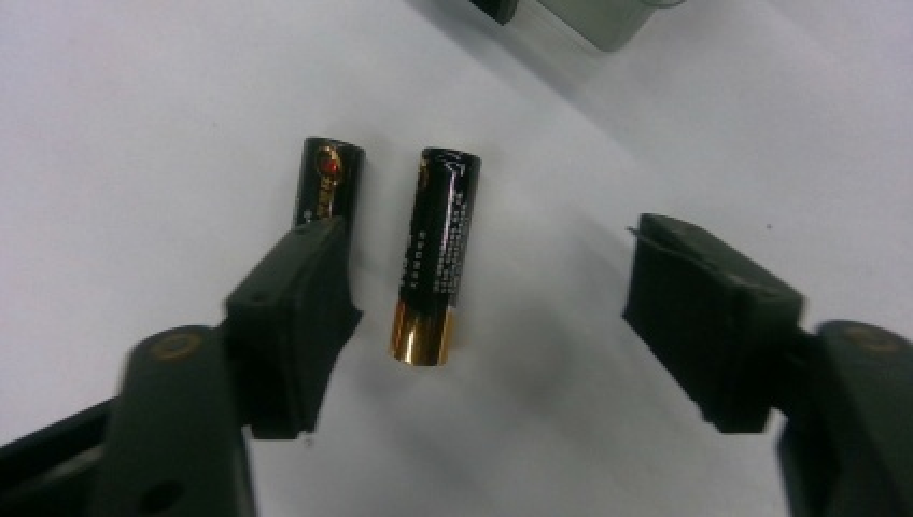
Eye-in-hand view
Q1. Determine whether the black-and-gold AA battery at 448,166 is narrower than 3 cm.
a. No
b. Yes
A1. b

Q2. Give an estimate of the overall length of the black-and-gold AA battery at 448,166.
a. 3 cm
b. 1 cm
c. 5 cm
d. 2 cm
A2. c

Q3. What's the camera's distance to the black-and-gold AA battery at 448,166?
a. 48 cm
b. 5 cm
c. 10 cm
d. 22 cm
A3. c

